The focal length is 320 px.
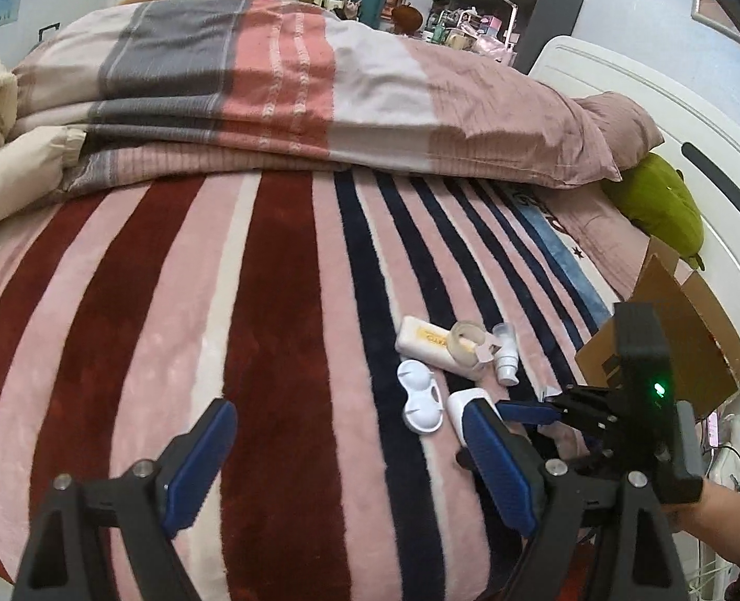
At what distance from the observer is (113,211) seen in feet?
0.911

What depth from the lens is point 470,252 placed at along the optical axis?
1.340 feet

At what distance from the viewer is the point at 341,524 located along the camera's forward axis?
0.526 ft

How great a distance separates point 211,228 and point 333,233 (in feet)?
0.447

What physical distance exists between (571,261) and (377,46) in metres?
0.511

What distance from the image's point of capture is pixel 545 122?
0.482 meters

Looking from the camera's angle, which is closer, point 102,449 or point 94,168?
point 102,449

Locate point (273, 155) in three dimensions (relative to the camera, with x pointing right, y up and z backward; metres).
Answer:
(-0.132, 0.205, -0.403)

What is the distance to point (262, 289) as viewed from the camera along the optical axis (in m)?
0.270

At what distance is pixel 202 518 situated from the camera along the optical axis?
0.137m

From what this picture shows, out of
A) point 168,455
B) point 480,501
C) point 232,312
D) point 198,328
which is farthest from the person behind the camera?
point 232,312

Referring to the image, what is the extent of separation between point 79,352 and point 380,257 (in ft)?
1.006

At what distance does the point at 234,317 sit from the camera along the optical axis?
24.1cm

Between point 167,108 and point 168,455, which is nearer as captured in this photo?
point 168,455

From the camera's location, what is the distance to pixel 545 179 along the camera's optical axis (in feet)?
1.774

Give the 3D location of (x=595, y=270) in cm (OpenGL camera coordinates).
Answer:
(43.8, 6.1, -50.8)

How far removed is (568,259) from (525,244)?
4.15 inches

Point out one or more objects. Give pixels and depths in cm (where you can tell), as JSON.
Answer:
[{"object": "double-dome case", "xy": [422, 397], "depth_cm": 23.1}, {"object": "open cardboard box", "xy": [665, 337]}, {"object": "folded duvet", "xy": [299, 91], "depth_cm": 38.0}, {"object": "white headboard", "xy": [707, 180]}]
